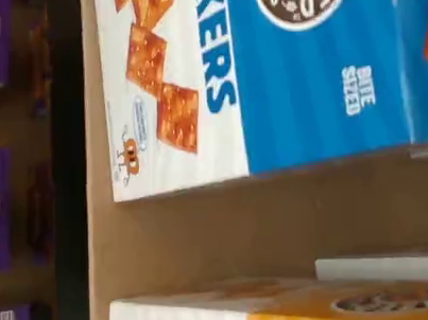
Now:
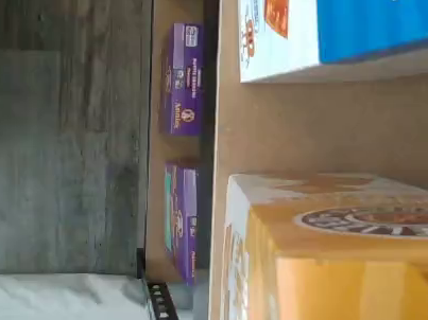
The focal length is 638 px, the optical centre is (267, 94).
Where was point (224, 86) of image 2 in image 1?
[97, 207]
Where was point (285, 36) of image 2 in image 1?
[192, 152]
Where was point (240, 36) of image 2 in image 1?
[113, 155]
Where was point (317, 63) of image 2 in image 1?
[244, 173]
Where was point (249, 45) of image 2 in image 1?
[129, 163]
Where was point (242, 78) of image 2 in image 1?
[117, 198]
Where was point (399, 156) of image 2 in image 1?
[266, 258]
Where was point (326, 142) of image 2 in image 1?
[201, 253]
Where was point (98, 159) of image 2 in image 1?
out of view
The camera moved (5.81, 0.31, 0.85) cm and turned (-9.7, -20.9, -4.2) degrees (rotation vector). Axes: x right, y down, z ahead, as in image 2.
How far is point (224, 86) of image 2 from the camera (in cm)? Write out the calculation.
Match in image 1: (97, 207)
Lens distortion: small
Without the rotation = (97, 207) rotated by (9.7, 20.9, 4.2) degrees = (331, 91)
Parallax in x = 331 - 224 = 107 px
Pixels from centre = 331 - 267 = 64 px
Depth = (focal length * move right - pixels from centre * move ahead) / parallax = (638 * 5.81 - 64 * 0.85) / 107 = (3706.78 - 54.4) / 107 = 3652.38 / 107 = 34.1 cm
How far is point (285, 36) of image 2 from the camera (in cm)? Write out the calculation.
Match in image 1: (192, 152)
Lens distortion: small
Without the rotation = (192, 152) rotated by (9.7, 20.9, 4.2) degrees = (429, 46)
Parallax in x = 429 - 285 = 144 px
Pixels from centre = 429 - 267 = 162 px
Depth = (focal length * move right - pixels from centre * move ahead) / parallax = (638 * 5.81 - 162 * 0.85) / 144 = (3706.78 - 137.7) / 144 = 3569.08 / 144 = 24.8 cm
